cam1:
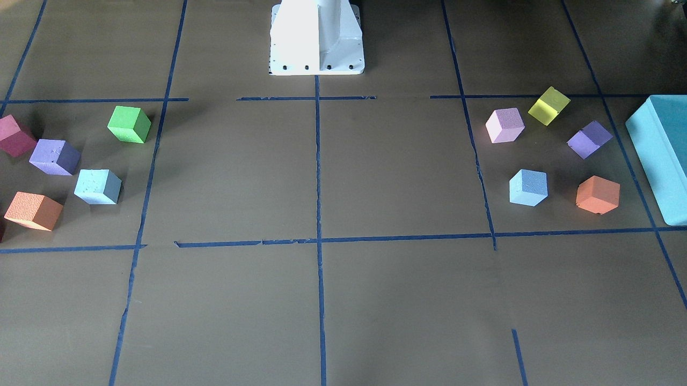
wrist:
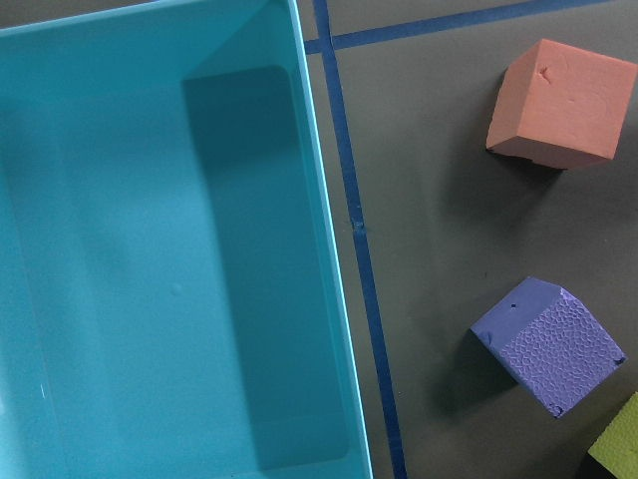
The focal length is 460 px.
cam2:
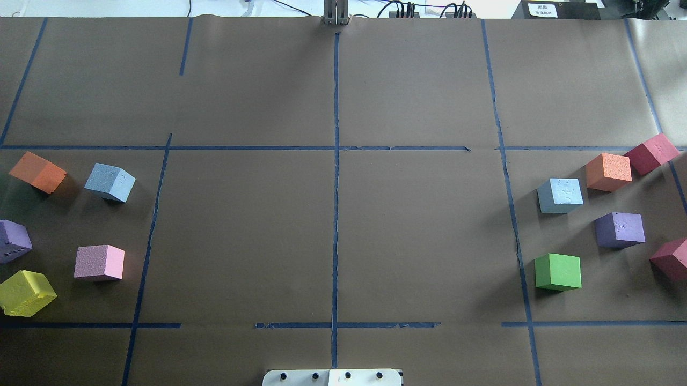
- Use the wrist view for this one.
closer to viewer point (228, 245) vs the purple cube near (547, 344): The purple cube near (547, 344).
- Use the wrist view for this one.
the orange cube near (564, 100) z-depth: 28.5 cm.
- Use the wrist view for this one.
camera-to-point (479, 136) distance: 34.3 cm.
